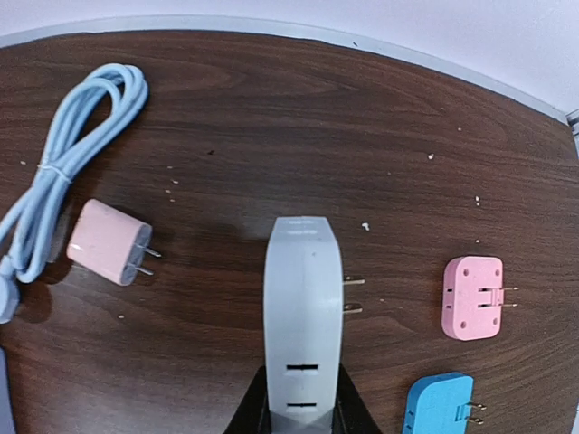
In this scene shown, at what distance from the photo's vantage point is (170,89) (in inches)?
8.36

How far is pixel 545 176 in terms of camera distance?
0.861ft

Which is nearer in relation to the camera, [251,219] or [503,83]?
[251,219]

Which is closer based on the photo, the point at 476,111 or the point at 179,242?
the point at 179,242

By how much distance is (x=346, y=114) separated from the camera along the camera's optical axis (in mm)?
231

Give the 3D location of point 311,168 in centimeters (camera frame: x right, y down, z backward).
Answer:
(1.2, -3.3, -21.7)

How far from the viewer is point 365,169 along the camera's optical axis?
22.4cm

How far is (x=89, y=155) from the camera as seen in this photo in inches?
7.03

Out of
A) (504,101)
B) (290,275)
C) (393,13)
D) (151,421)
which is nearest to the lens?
(290,275)

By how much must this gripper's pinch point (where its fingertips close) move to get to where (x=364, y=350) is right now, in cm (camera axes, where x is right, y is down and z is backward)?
(4.8, 4.0, -10.6)

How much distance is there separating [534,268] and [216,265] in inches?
11.48

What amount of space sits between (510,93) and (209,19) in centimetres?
33.5

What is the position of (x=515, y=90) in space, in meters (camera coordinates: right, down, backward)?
(0.265, -0.149, -0.281)

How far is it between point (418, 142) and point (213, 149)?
16.3 cm

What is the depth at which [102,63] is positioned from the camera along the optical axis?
0.208 m

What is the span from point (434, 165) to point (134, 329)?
0.851 feet

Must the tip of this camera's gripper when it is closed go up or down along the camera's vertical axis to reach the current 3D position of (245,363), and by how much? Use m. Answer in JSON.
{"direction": "down", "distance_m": 0.043}

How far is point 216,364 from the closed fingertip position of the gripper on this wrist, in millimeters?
112

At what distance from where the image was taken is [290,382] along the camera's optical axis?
6.4 cm

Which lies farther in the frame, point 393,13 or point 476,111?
point 476,111

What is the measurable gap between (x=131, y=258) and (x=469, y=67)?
35.7cm

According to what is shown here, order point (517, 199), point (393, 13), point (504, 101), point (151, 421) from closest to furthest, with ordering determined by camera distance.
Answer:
point (151, 421)
point (393, 13)
point (517, 199)
point (504, 101)

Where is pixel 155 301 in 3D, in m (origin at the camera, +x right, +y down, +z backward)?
(-0.091, 0.057, -0.183)

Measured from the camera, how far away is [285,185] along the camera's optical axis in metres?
0.212

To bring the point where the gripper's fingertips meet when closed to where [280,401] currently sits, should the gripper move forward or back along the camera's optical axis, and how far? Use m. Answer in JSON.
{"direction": "back", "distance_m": 0.026}

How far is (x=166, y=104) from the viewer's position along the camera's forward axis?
0.688ft

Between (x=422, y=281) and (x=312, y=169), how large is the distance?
11.7cm
